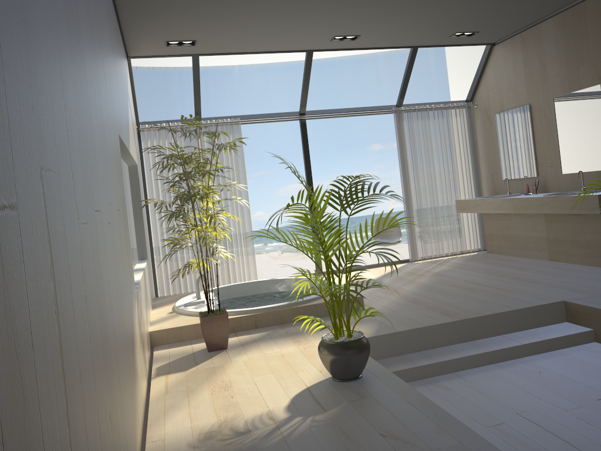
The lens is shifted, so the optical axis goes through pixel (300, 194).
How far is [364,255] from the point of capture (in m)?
17.3

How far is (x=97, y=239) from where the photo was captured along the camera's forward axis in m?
1.72

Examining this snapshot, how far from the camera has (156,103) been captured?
52.7 ft

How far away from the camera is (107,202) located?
2.12 metres

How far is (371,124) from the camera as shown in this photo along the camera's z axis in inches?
681

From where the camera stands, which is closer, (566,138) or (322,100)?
(566,138)

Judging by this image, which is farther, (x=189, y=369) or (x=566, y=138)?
(x=566, y=138)

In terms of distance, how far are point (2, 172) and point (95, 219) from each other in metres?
0.98

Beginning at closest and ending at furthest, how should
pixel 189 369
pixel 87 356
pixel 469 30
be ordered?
pixel 87 356 → pixel 189 369 → pixel 469 30

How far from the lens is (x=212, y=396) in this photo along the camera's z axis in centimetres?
291

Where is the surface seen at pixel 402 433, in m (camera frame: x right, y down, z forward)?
(0.44, 1.02, 2.23)

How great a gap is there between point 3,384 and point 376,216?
16873 mm

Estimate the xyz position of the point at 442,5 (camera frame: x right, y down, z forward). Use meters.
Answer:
(1.39, -1.84, 5.07)

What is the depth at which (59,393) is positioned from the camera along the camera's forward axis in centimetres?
97

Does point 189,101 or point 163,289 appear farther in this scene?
point 189,101

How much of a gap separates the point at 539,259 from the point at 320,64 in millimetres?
12441

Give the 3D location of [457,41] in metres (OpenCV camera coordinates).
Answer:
(1.95, -1.90, 6.45)

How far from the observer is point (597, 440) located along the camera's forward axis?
8.18 ft

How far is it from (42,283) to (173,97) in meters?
16.1

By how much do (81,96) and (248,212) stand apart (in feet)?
15.6

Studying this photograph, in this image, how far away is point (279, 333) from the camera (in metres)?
4.09

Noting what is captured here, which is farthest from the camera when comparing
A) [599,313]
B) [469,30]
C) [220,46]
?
[469,30]

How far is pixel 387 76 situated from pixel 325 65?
2098 millimetres
